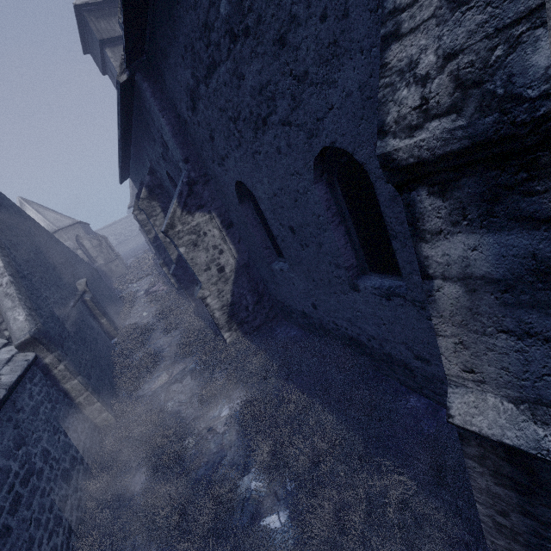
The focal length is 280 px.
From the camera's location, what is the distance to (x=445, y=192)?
4.79 feet

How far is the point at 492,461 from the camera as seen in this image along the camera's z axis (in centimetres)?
204

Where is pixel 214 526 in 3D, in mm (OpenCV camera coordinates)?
(-852, 3525, 3869)

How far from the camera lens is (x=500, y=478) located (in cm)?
207

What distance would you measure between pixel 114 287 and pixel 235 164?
84.6ft

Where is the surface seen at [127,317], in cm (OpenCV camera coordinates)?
(-868, 245, 1619)

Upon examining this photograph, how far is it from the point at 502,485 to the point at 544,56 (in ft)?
9.02

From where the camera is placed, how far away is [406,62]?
1.47m

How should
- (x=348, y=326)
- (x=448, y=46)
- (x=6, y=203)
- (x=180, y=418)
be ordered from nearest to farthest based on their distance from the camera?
(x=448, y=46), (x=348, y=326), (x=180, y=418), (x=6, y=203)

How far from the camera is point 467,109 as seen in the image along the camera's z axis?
3.93 ft

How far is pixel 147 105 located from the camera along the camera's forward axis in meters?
6.58

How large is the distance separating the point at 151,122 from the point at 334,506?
8.70m

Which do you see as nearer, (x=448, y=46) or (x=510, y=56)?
(x=510, y=56)

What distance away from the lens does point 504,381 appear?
5.82 feet

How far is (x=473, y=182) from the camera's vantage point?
53.6 inches

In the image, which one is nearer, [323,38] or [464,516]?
[323,38]

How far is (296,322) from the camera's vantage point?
768cm

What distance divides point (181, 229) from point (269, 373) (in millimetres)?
4115

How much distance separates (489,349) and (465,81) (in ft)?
4.93

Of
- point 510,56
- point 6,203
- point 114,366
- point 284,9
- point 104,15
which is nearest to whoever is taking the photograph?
point 510,56

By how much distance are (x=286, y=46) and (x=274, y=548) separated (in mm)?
5967

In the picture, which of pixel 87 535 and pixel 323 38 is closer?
pixel 323 38

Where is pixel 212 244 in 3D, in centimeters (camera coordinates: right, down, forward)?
(-168, -83, 730)
